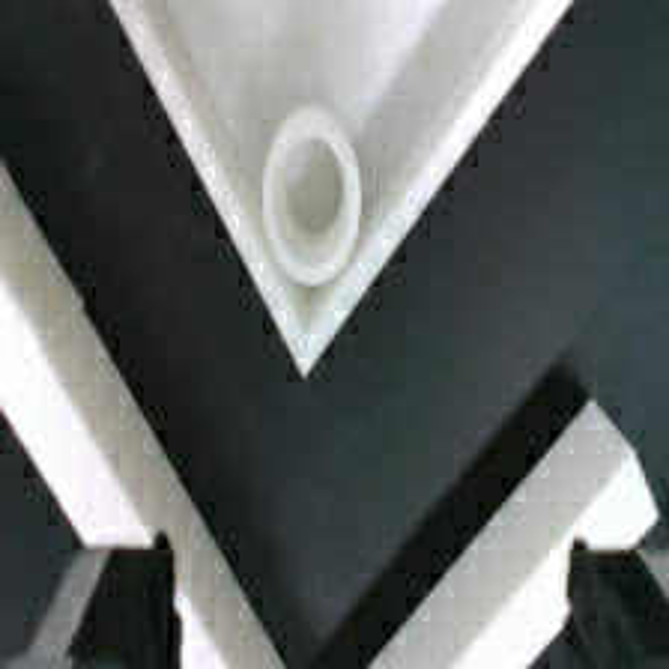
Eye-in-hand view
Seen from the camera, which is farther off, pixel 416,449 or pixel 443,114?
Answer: Pixel 416,449
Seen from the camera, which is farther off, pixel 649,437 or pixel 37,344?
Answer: Pixel 649,437
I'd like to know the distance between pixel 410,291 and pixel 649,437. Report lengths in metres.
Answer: 0.114 metres
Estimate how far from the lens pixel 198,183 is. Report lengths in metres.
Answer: 0.181 metres
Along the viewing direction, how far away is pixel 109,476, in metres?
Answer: 0.171 metres
